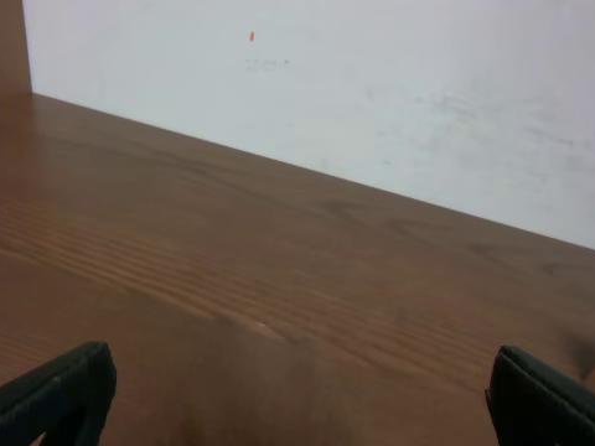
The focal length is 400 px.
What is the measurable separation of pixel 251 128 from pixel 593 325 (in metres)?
0.500

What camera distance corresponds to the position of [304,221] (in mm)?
484

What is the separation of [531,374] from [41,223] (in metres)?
0.413

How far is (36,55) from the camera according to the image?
2.027ft

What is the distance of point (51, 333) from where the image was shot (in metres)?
0.278

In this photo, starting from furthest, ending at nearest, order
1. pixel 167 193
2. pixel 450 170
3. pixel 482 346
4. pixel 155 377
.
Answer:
pixel 450 170, pixel 167 193, pixel 482 346, pixel 155 377

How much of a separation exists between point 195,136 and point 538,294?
521mm

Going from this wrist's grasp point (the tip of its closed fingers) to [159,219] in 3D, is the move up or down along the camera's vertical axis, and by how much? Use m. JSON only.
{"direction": "up", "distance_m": 0.037}

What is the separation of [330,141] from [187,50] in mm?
243

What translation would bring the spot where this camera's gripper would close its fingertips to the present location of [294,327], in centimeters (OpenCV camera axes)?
(-0.2, 5.3, 23.8)

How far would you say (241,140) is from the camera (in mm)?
626

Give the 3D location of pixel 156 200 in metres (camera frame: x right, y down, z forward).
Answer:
(-0.159, -0.026, 0.455)

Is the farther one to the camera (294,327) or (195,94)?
(195,94)

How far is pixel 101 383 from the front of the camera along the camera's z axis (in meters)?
0.092

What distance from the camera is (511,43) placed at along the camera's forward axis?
1.611ft

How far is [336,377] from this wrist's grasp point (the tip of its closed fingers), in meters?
0.222

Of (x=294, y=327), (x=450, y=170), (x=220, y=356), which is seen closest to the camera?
(x=220, y=356)

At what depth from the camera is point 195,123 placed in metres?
0.627

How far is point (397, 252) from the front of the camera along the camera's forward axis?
1.546ft

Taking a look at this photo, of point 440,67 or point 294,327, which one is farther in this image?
point 440,67

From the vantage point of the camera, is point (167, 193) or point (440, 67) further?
point (440, 67)

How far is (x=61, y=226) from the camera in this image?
1.246 feet

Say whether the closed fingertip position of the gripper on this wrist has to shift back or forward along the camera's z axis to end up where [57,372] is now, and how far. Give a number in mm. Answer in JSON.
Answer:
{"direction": "back", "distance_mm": 19}

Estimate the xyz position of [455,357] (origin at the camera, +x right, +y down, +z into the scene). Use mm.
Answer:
(136, 116, 344)

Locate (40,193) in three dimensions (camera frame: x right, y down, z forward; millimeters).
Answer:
(-266, -30, 415)

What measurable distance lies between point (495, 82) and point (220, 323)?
1.494 ft

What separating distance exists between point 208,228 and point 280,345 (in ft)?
0.544
